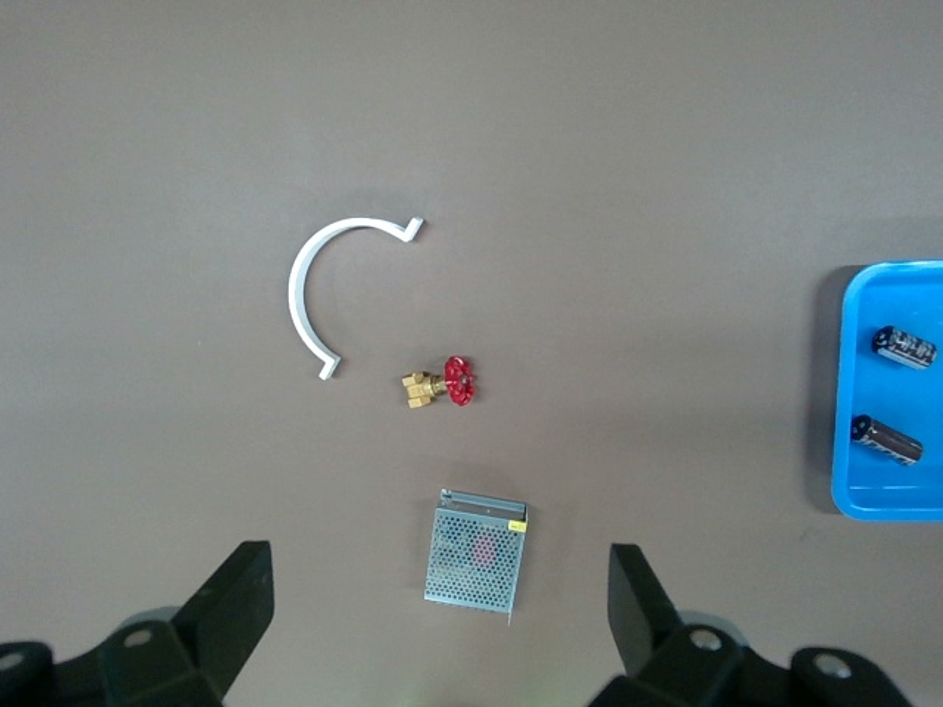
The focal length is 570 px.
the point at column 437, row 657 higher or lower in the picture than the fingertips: lower
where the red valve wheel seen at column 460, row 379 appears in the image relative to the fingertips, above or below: above
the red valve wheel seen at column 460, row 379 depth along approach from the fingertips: 0.420 metres
